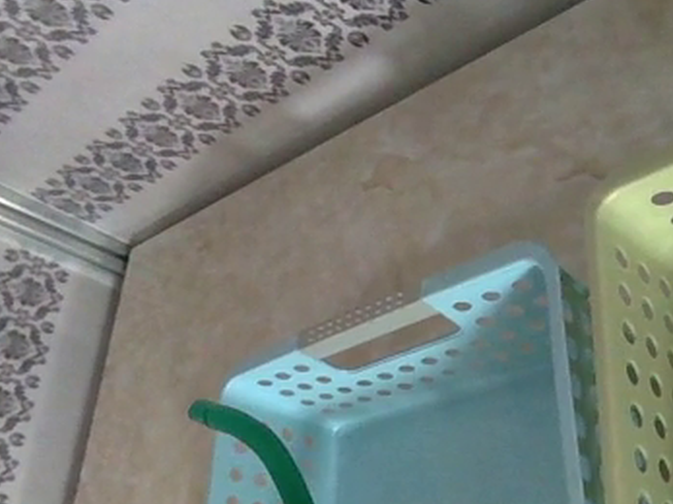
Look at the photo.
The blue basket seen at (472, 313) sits 12.9 inches from the camera.
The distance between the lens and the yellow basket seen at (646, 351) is 10.5 inches.
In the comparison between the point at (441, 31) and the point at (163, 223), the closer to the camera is the point at (441, 31).
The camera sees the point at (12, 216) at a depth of 29.9 inches.
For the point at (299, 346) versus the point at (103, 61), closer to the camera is the point at (299, 346).
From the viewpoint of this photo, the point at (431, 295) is 12.6 inches away.
